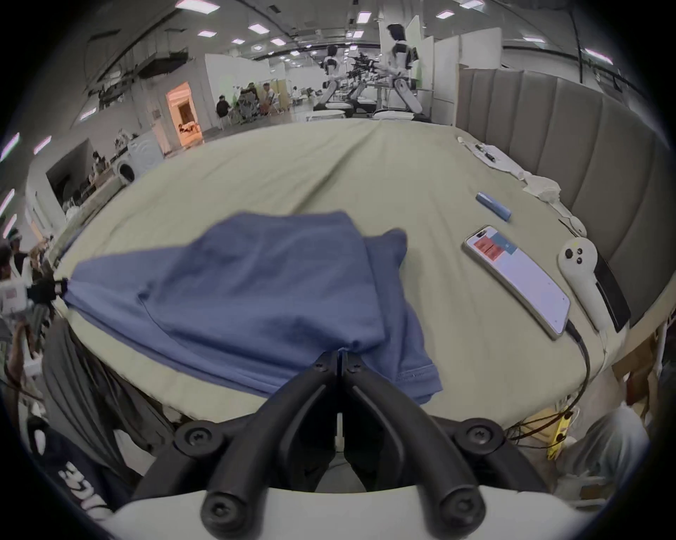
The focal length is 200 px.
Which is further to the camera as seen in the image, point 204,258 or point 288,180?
point 288,180

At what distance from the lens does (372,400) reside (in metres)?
0.065

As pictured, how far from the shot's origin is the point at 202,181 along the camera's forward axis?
1.239 feet

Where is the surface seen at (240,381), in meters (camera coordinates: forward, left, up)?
(0.116, 0.068, -0.078)

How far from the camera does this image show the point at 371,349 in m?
0.124

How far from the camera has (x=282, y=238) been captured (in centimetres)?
19.3

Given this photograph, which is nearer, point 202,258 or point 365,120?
point 202,258

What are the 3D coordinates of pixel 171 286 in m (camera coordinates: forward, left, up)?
(0.163, 0.175, -0.017)

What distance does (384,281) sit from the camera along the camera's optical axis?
158 mm

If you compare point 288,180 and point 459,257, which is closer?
point 459,257

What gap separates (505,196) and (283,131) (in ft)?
2.575

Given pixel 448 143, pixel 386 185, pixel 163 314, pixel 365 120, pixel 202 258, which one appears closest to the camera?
pixel 163 314

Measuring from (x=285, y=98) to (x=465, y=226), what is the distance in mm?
7387

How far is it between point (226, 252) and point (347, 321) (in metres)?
0.144

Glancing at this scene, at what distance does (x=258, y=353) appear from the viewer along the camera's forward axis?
4.94 inches

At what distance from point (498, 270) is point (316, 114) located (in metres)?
1.523

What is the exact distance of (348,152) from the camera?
398mm

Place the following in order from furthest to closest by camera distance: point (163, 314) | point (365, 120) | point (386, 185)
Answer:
point (365, 120)
point (386, 185)
point (163, 314)

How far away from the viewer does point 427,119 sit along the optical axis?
5.858 ft

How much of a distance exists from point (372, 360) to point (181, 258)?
0.216 meters

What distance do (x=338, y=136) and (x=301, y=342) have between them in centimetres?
58.5

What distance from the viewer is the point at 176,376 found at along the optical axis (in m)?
0.117

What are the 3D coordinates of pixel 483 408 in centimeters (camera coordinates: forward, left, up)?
(9.6, -10.6, -10.0)
